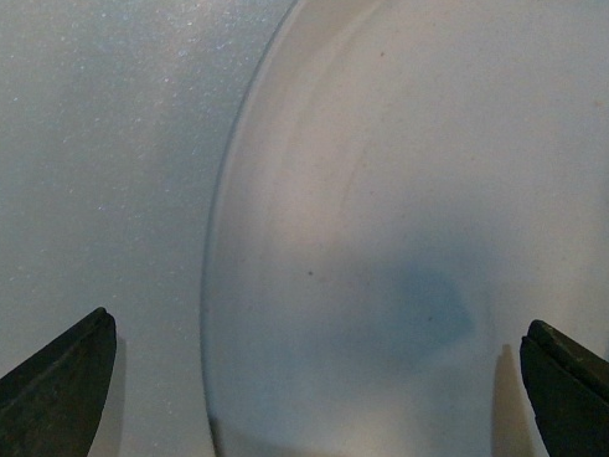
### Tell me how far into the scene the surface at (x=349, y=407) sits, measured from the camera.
About 10.7 cm from the camera.

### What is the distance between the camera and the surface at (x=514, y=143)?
Maybe 11.5 cm.

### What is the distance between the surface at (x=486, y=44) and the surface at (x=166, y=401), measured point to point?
About 10.7 cm.

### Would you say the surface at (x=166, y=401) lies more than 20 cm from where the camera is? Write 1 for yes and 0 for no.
0

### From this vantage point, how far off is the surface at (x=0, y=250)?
Depth: 10.4 cm.

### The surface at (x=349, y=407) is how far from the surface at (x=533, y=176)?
Estimated: 6.6 cm.

